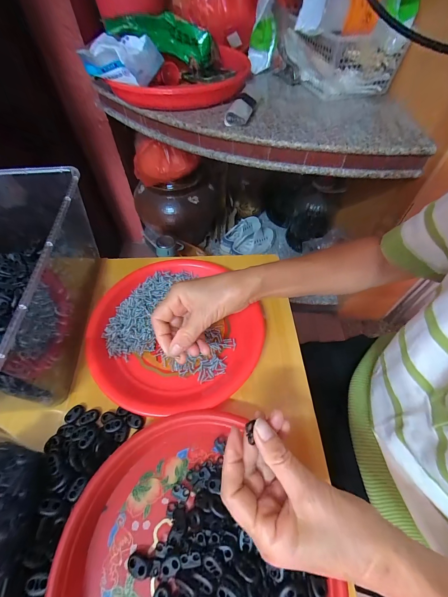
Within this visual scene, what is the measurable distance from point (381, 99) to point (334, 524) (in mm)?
836

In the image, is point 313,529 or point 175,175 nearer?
point 313,529

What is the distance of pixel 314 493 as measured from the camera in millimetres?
182

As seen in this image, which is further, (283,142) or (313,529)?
(283,142)

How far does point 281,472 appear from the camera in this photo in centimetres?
19.3

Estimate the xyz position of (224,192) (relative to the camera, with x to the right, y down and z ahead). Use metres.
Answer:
(0.003, -0.405, 0.998)

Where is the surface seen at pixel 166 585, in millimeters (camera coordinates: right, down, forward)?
(-50, 251, 229)

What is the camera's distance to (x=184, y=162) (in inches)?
31.09

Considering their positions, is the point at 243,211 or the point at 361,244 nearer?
the point at 361,244

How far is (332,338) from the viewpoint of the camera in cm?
98.6

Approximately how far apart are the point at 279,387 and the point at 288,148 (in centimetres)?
46.5

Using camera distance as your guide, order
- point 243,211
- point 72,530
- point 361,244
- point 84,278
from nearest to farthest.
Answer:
point 72,530 < point 361,244 < point 84,278 < point 243,211

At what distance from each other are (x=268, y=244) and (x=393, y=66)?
0.591 meters

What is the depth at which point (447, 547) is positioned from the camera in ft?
0.795

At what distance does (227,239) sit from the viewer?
102.4 centimetres

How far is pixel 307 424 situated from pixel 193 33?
80.6 centimetres

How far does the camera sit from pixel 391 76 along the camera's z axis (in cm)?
61.8

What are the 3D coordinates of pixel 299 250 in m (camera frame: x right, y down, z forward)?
(0.310, -0.196, 1.072)

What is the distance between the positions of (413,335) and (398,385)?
58 millimetres

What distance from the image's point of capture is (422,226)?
0.950ft

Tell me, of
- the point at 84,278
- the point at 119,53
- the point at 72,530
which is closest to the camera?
the point at 72,530

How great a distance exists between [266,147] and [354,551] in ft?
1.962

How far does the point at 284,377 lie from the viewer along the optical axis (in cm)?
34.3
